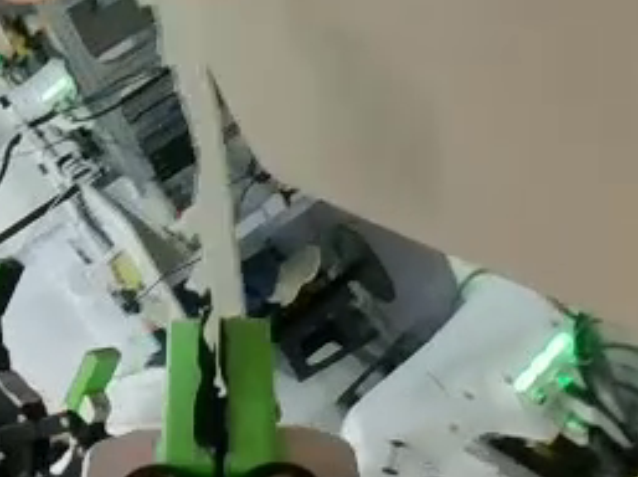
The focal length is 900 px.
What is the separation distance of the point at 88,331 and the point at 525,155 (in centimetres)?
214.9

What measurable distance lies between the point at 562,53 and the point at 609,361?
51.7cm

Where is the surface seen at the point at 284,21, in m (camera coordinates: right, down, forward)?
(-0.027, -0.172, 0.699)

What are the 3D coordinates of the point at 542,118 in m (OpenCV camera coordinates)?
(0.127, -0.066, 0.498)

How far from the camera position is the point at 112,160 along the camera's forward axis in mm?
2600

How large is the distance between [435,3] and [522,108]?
0.261ft

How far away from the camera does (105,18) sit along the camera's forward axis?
2352 millimetres

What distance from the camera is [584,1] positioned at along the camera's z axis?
0.409 metres

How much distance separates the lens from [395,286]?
3.746 metres

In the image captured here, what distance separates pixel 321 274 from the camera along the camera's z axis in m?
3.988

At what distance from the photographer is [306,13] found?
65.9cm

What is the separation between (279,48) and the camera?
737 millimetres

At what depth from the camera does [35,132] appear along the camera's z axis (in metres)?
2.664

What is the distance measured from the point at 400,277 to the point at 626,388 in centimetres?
271.8

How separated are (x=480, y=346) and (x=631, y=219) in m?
0.452

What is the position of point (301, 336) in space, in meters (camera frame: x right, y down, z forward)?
(-0.075, 0.444, 4.054)

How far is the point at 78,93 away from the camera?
230.6 centimetres
